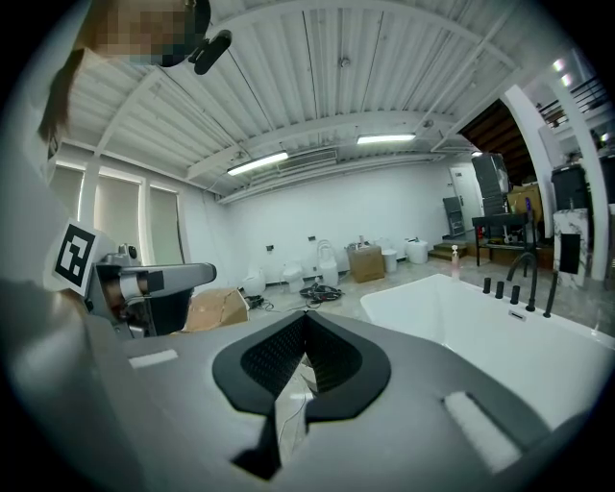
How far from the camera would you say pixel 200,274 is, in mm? Roughly 158 millimeters from the viewpoint.
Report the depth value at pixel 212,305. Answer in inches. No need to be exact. Around 51 inches.
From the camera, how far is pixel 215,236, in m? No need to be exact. It's about 3.11 meters away.
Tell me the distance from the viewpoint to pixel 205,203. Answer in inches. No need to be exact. Estimated at 116 inches.
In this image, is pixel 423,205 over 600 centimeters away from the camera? no
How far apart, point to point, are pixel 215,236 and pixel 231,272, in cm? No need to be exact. I get 97 centimeters.
